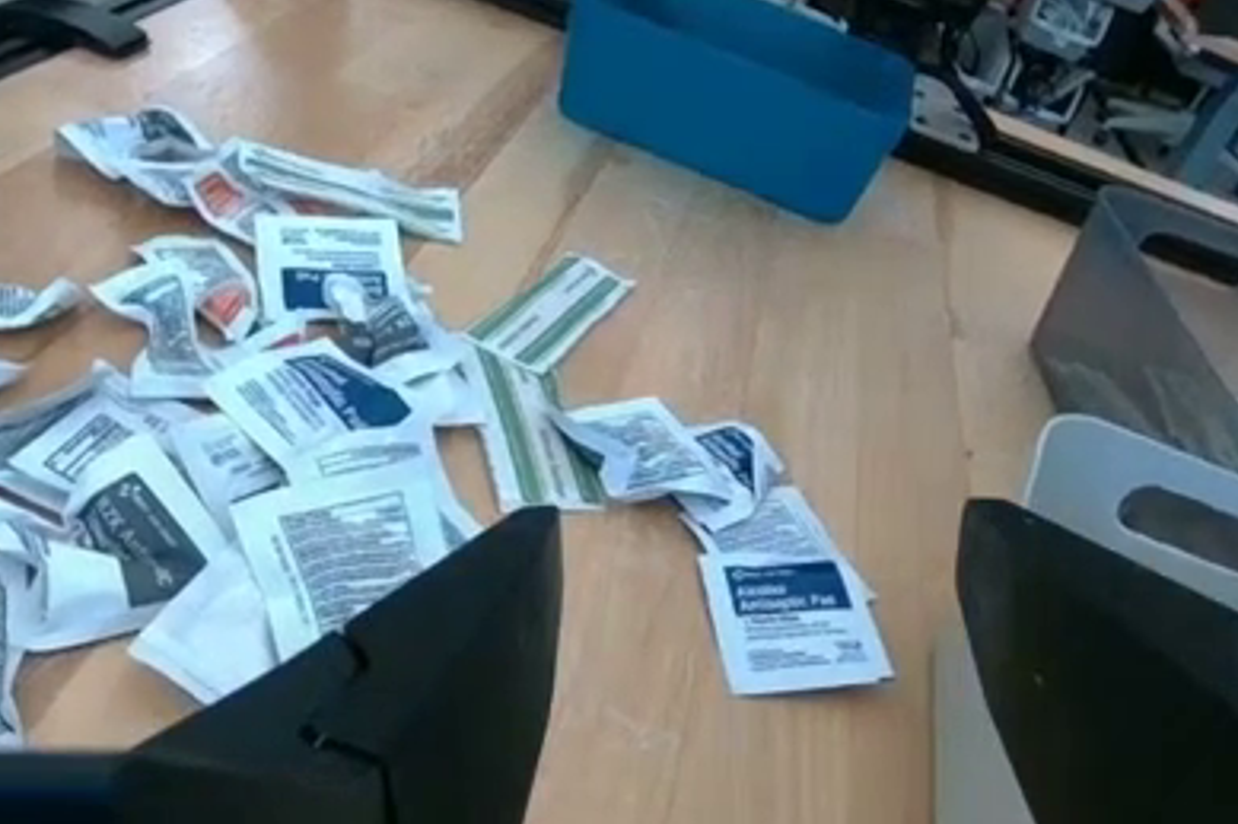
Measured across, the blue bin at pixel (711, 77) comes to 17 centimeters.
